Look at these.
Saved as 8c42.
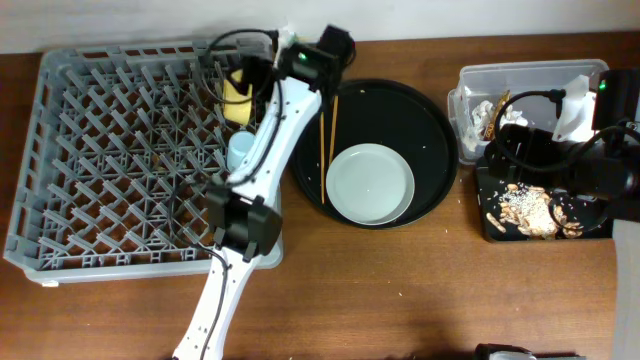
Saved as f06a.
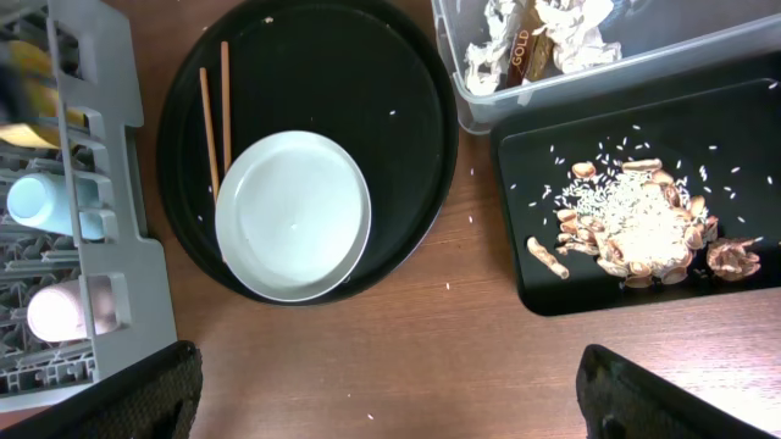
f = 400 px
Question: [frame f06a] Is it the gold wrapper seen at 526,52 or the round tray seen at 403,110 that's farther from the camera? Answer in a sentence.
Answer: Out of the gold wrapper seen at 526,52 and the round tray seen at 403,110, the one further from the camera is the round tray.

